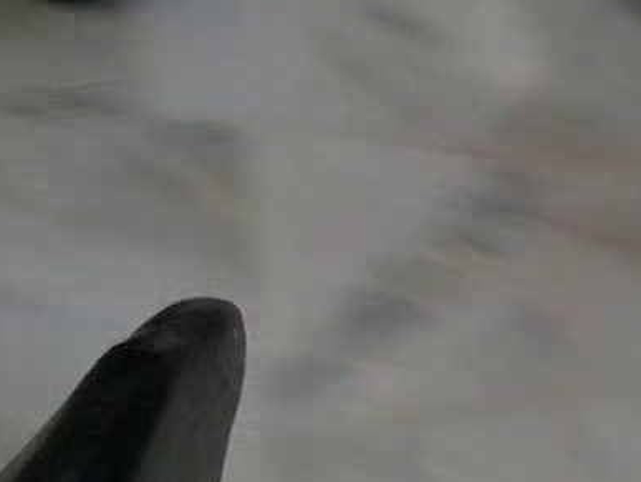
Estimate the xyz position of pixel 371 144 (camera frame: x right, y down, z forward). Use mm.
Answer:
(63, -117, 823)

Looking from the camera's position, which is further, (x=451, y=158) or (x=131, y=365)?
(x=451, y=158)

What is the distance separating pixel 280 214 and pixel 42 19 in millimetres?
411

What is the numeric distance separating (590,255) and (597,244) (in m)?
0.017

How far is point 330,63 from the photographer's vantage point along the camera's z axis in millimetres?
850

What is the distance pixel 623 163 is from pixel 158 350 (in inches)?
33.04

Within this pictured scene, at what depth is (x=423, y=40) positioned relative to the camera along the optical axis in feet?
2.783

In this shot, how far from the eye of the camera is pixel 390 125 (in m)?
0.827

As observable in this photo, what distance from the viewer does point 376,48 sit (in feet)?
2.788

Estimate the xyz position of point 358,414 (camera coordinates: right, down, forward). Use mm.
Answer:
(43, 195, 745)

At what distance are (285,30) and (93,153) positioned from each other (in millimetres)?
284

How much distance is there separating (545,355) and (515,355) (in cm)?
3.5

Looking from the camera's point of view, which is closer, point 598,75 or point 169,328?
point 169,328

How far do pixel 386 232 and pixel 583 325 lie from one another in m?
0.256

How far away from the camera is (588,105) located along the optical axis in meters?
0.826

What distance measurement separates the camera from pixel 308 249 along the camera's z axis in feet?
2.637

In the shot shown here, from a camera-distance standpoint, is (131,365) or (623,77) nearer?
(131,365)

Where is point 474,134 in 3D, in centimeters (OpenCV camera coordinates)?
(18.9, -12.9, 81.8)

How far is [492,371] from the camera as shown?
756mm

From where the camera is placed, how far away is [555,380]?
29.54 inches

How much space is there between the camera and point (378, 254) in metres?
0.795
